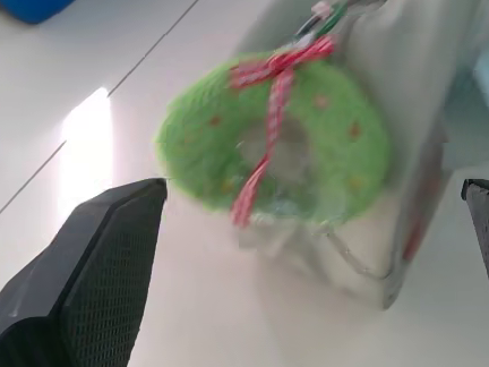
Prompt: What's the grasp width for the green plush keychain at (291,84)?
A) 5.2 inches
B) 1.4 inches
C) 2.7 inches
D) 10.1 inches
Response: C) 2.7 inches

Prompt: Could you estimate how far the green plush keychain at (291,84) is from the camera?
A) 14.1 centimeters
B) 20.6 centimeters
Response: A) 14.1 centimeters

